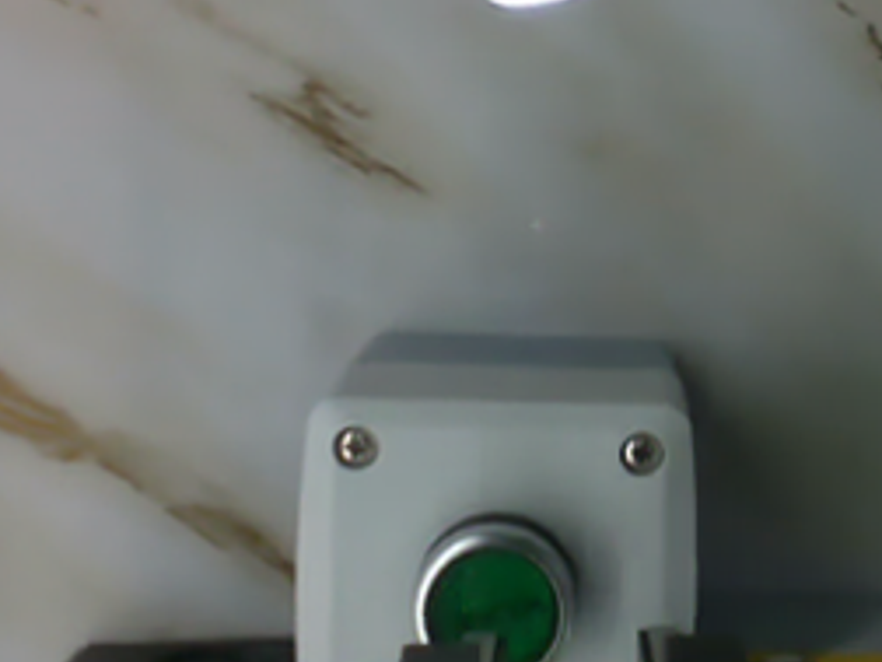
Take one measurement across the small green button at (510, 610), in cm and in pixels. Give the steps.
Real size: about 2.3 cm
Opposite edges: (435, 581), (559, 630)
Apparent size = sqrt((559 - 435)^2 + (630 - 581)^2) = 133 px
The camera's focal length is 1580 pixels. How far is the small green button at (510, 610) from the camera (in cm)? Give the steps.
Distance = focal length * real size / apparent size = 1580 * 2.3 / 133 = 27.3 cm
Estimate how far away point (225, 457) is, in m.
0.367
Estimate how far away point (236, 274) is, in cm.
36.2
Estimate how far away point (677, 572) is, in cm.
29.2
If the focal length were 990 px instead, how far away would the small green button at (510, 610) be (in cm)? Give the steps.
Distance = focal length * real size / apparent size = 990 * 2.3 / 133 = 17.1 cm
